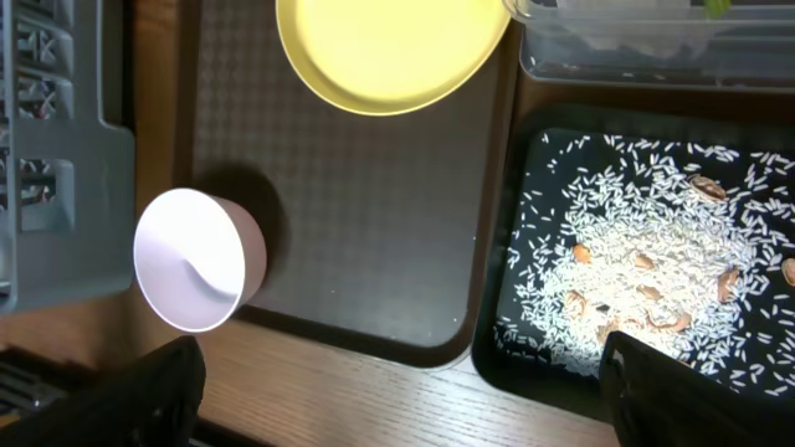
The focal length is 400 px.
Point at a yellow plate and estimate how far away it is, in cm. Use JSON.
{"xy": [385, 54], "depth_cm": 30.8}
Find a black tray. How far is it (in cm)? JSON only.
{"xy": [519, 376], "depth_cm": 28.7}
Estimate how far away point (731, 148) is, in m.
0.242
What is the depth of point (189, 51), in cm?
37.2
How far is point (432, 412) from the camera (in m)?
0.316
